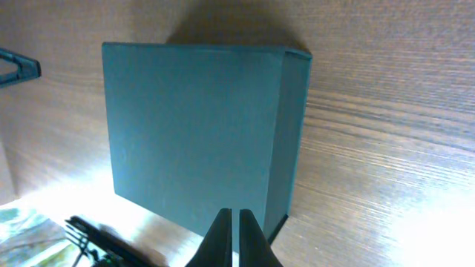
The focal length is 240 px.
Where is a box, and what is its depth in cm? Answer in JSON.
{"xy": [205, 101], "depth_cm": 20.0}
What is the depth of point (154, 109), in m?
0.23
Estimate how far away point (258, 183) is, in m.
0.19
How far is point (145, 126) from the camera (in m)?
0.24
